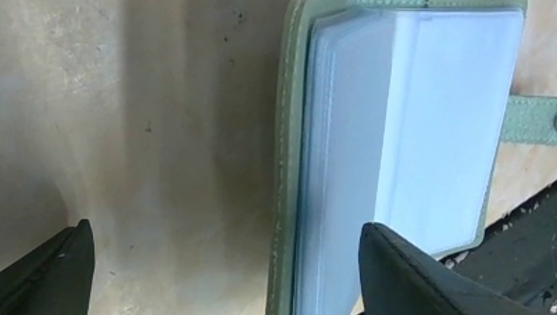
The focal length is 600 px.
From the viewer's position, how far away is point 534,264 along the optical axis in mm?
343

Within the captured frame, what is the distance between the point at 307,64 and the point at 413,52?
70mm

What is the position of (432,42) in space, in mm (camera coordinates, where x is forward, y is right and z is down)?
(205, 51, -38)

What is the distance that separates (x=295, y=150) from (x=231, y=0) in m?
0.046

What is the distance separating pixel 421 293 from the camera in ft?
0.334

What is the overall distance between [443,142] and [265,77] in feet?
0.264

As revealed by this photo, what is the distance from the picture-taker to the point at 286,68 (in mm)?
144

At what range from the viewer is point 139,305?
0.169 m

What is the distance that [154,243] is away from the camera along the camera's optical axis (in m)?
0.166

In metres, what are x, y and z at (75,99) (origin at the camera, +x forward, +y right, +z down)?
(0.138, -0.048, -0.014)

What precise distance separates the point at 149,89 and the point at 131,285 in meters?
0.055

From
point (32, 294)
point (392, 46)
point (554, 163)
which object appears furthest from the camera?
point (554, 163)

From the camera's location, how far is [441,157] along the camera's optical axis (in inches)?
8.85

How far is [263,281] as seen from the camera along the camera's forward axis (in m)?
0.202

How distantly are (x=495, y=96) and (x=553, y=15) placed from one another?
0.269 ft

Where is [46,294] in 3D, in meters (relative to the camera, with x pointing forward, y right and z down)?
(0.106, -0.042, 0.025)

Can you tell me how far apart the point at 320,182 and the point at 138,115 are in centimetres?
4.9

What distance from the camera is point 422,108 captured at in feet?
0.693

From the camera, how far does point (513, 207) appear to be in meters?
0.313

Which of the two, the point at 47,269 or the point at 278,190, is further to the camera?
the point at 278,190

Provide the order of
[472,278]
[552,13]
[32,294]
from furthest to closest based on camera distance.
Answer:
1. [472,278]
2. [552,13]
3. [32,294]

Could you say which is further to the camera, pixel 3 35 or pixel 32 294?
pixel 3 35

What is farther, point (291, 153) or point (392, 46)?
point (392, 46)
